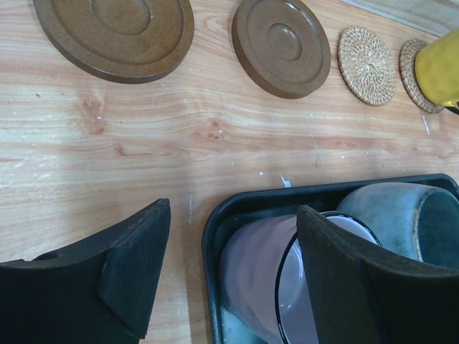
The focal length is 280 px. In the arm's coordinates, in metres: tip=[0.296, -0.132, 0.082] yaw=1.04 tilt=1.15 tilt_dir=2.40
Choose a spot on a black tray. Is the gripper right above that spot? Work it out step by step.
Black tray: at (247, 207)
Spot straight below the gripper: (192, 217)
Offset right in the image ≈ 0.044 m
Offset up in the image ≈ 0.011 m
Image right, in the arm's axes = (cos(yaw), sin(yaw)) = (cos(1.04), sin(1.04)) = (0.506, 0.862)
Image up, in the arm's axes = (-sin(yaw), cos(yaw)) = (-0.862, 0.506)
Move = offset right * image right + offset up * image up = 0.044 * (0.506, 0.862) + 0.011 * (-0.862, 0.506) = (0.013, 0.043) m
Goal = tip + move = (0.296, -0.132) + (0.013, 0.043) = (0.309, -0.089) m
Distance to move = sqrt(0.013^2 + 0.043^2) = 0.045 m
Lined up (within 0.02 m)? 0.045 >= 0.02, so no
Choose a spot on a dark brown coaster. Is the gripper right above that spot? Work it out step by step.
Dark brown coaster: at (280, 37)
Spot straight below the gripper: (192, 217)
Offset right in the image ≈ 0.072 m
Offset up in the image ≈ 0.177 m
Image right, in the arm's axes = (cos(yaw), sin(yaw)) = (cos(1.04), sin(1.04)) = (0.506, 0.862)
Image up, in the arm's axes = (-sin(yaw), cos(yaw)) = (-0.862, 0.506)
Move = offset right * image right + offset up * image up = 0.072 * (0.506, 0.862) + 0.177 * (-0.862, 0.506) = (-0.116, 0.152) m
Goal = tip + move = (0.296, -0.132) + (-0.116, 0.152) = (0.180, 0.020) m
Distance to move = sqrt((-0.116)^2 + 0.152^2) = 0.191 m
Lined up (within 0.02 m)? 0.191 >= 0.02, so no
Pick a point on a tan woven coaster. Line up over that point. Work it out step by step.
Tan woven coaster: at (367, 67)
Spot straight below the gripper: (192, 217)
Offset right in the image ≈ 0.196 m
Offset up in the image ≈ 0.185 m
Image right, in the arm's axes = (cos(yaw), sin(yaw)) = (cos(1.04), sin(1.04)) = (0.506, 0.862)
Image up, in the arm's axes = (-sin(yaw), cos(yaw)) = (-0.862, 0.506)
Move = offset right * image right + offset up * image up = 0.196 * (0.506, 0.862) + 0.185 * (-0.862, 0.506) = (-0.060, 0.263) m
Goal = tip + move = (0.296, -0.132) + (-0.060, 0.263) = (0.236, 0.131) m
Distance to move = sqrt((-0.060)^2 + 0.263^2) = 0.270 m
Lined up before moving (within 0.02 m)? 0.270 >= 0.02, so no
